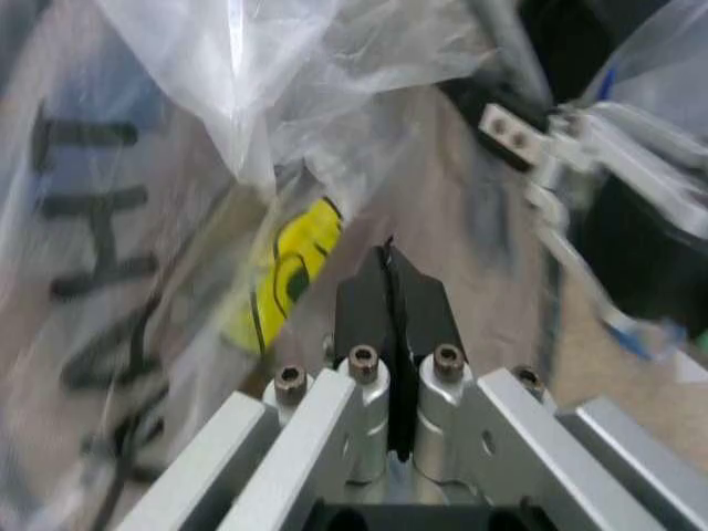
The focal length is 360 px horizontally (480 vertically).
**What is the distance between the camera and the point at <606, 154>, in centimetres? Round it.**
13 cm

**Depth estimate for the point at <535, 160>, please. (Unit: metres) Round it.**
0.15 m

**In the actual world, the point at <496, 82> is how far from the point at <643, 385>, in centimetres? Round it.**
55 cm

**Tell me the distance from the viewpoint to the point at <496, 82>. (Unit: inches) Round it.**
6 in

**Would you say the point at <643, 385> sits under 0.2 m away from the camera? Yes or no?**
no

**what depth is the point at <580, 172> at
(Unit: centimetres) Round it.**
14 cm

